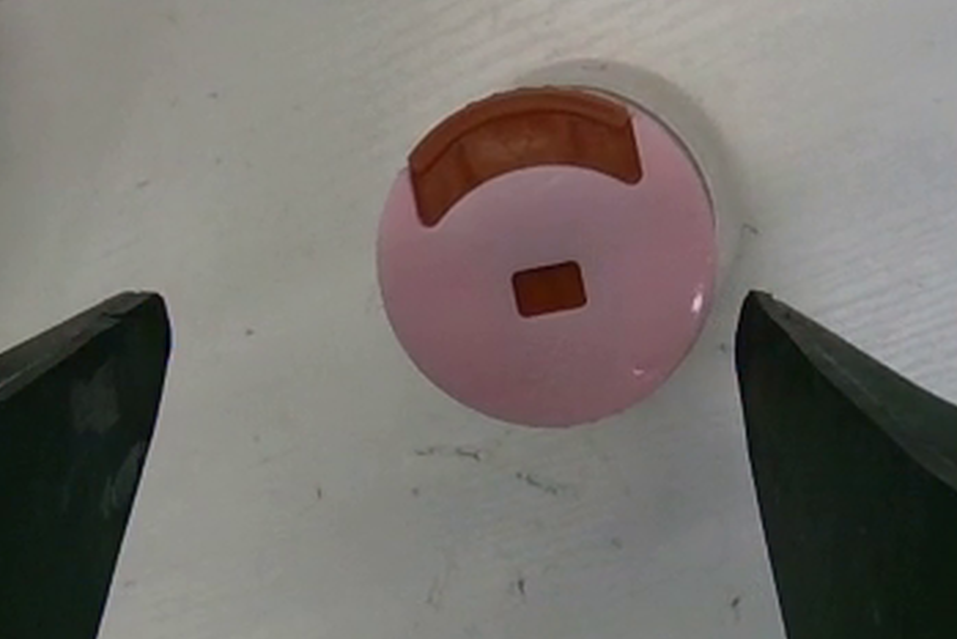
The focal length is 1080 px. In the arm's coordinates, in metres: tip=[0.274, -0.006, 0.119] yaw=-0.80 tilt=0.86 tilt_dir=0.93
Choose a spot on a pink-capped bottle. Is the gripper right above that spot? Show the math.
Pink-capped bottle: pixel (549, 259)
Where the gripper would land: (448, 324)
Offset right in the picture: about 0.014 m
Offset up in the picture: about 0.010 m
Picture right, in the arm's axes = (cos(yaw), sin(yaw)) = (cos(-0.80), sin(-0.80)) = (0.697, -0.717)
Picture up, in the arm's axes = (-sin(yaw), cos(yaw)) = (0.717, 0.697)
Move = offset right * picture right + offset up * picture up = 0.014 * (0.697, -0.717) + 0.010 * (0.717, 0.697) = (0.017, -0.003) m
Target = tip + move = (0.274, -0.006) + (0.017, -0.003) = (0.291, -0.009) m
Distance to move = sqrt(0.017^2 + (-0.003)^2) = 0.017 m
Lined up (within 0.02 m)? 0.017 < 0.02, so yes
